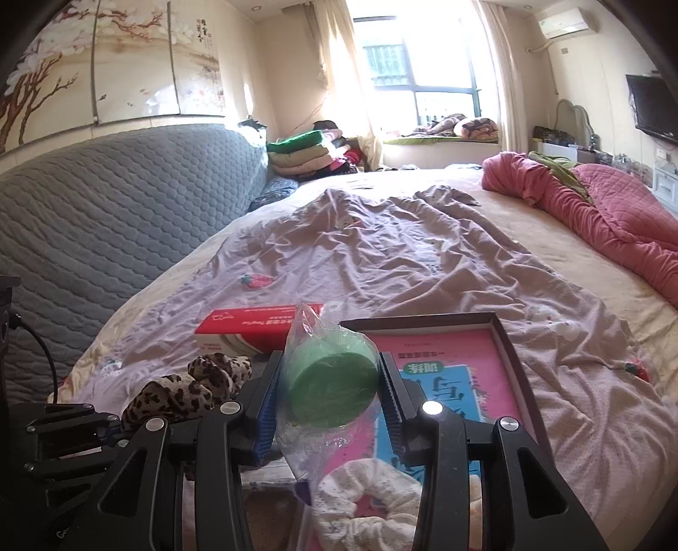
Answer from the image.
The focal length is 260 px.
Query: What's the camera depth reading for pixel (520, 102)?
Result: 176.6 cm
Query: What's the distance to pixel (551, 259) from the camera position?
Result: 46.0 cm
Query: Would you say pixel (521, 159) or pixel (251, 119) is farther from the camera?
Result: Pixel (251, 119)
